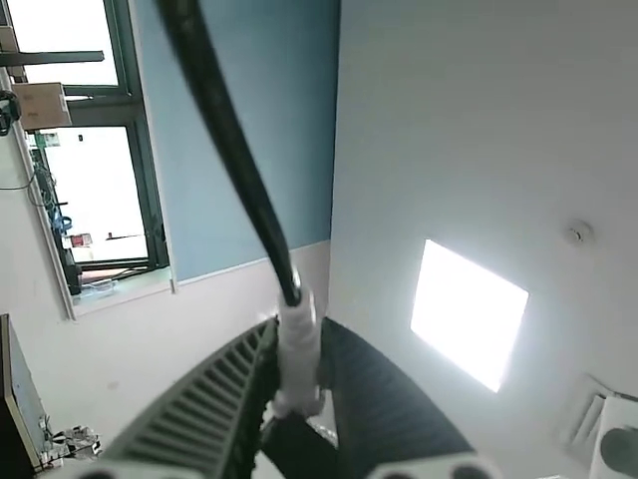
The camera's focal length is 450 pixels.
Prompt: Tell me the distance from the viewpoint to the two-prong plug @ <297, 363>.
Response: About 11.4 centimeters

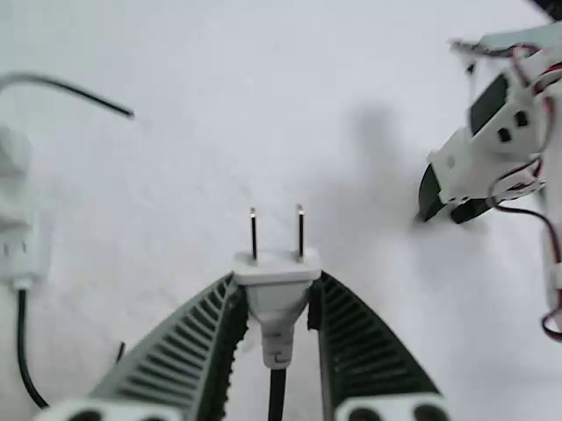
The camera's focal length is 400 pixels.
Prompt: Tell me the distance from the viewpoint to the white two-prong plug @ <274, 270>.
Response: About 11.8 centimeters

